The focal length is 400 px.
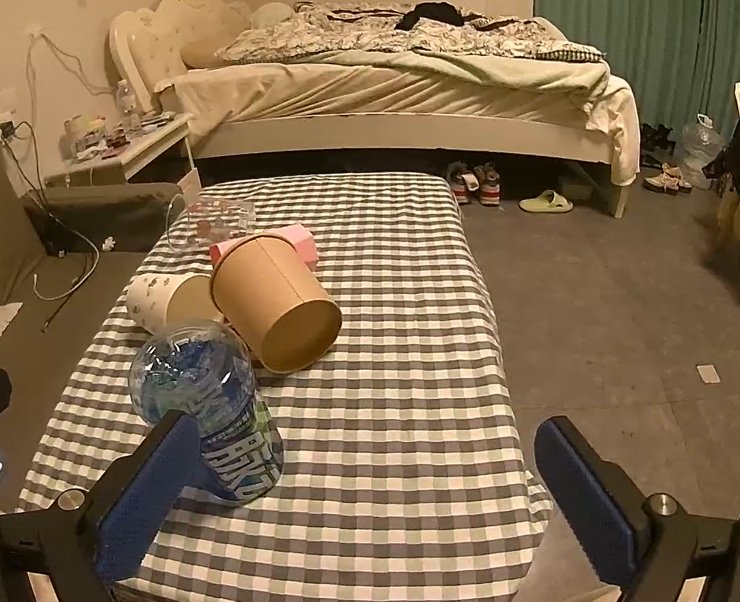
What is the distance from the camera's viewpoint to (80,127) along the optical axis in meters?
1.02

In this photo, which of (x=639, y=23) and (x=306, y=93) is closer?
(x=306, y=93)

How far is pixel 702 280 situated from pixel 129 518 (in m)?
1.77

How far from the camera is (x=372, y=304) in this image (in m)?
0.38

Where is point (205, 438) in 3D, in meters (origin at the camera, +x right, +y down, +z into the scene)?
(-0.084, 0.070, 0.186)

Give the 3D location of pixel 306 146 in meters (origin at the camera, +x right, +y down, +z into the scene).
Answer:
(-0.245, -0.596, 1.472)

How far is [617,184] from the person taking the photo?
55.49 inches

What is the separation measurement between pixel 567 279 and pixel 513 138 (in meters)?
0.58

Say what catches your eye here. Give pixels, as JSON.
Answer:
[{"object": "clear blue-tinted cup", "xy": [206, 415]}]

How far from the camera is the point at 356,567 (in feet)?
0.67

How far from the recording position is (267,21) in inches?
63.91

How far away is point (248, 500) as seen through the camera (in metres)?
0.23

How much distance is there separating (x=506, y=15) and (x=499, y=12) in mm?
60

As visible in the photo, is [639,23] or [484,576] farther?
[639,23]

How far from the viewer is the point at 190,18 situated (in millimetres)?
1568

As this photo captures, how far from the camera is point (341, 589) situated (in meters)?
0.19

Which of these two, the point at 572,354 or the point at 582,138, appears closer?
the point at 572,354

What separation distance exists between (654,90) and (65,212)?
3791 millimetres
